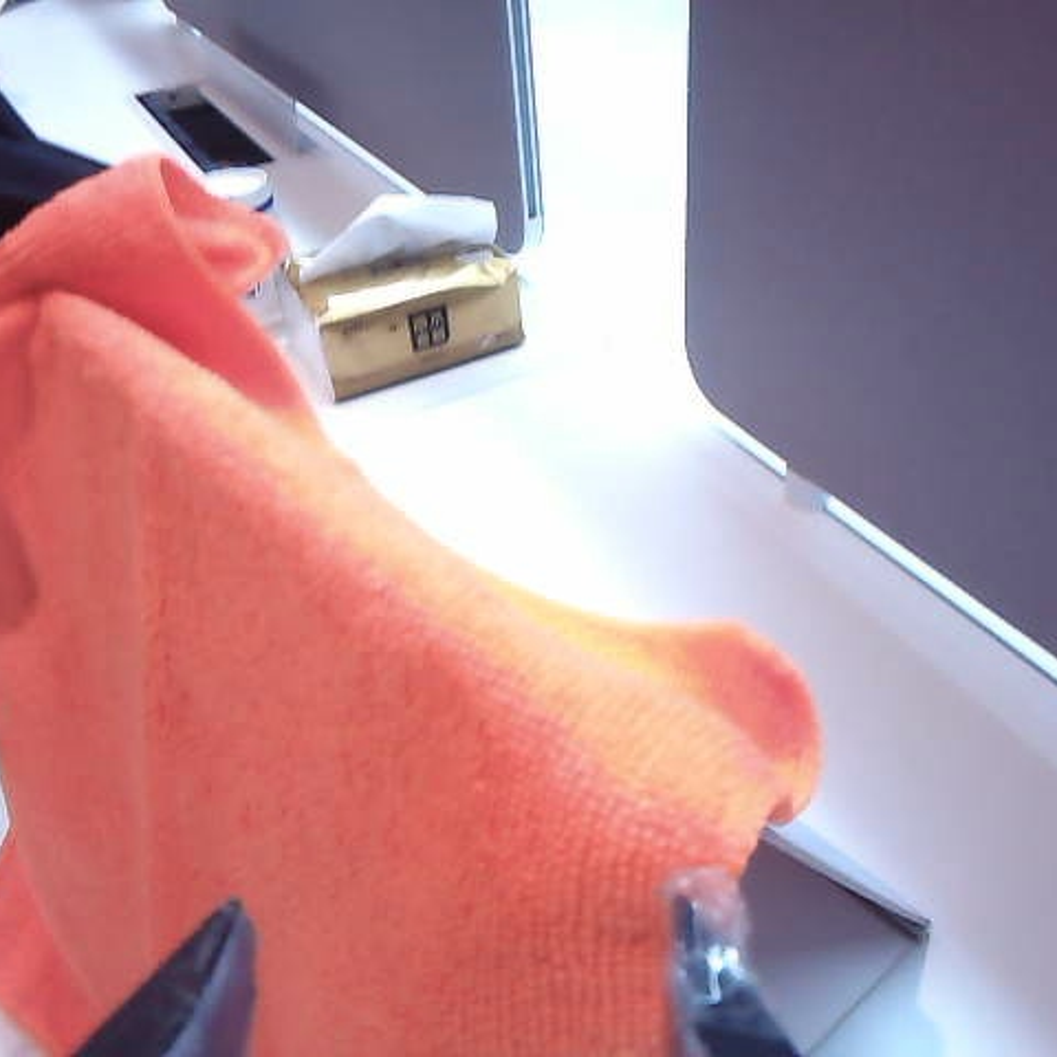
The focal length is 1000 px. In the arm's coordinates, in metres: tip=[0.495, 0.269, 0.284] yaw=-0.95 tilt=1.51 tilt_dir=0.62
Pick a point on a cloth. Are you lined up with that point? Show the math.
Cloth: pixel (346, 727)
Spot straight below the gripper: below the picture
Error right in the picture ~ -0.029 m
Error up in the picture ~ 0.061 m
Picture right, in the arm's axes = (cos(yaw), sin(yaw)) = (cos(-0.95), sin(-0.95)) = (0.582, -0.813)
Picture up, in the arm's axes = (-sin(yaw), cos(yaw)) = (0.813, 0.582)
Move = error right * picture right + error up * picture up = -0.029 * (0.582, -0.813) + 0.061 * (0.813, 0.582) = (0.033, 0.059) m
New position = tip + move = (0.495, 0.269) + (0.033, 0.059) = (0.528, 0.328) m
Length of the move = sqrt(0.033**2 + 0.059**2) = 0.068 m
Lined up (within 0.02 m)? 0.068 >= 0.02, so no
